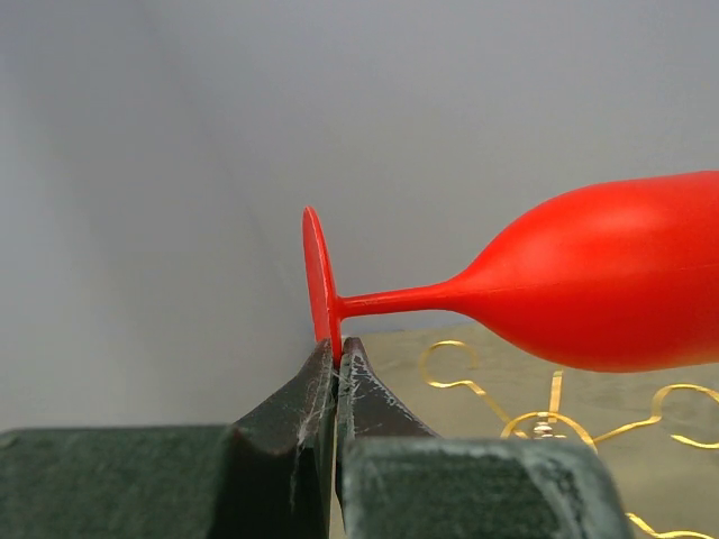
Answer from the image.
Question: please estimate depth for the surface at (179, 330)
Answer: 47.1 centimeters or so.

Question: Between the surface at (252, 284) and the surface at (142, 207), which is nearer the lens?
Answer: Closer: the surface at (142, 207)

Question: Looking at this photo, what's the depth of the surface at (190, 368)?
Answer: About 48.0 centimeters.

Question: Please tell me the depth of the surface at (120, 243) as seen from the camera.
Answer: It's about 40.5 centimeters away.

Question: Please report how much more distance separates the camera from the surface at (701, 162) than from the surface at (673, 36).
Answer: Depth difference is 9.1 centimeters.

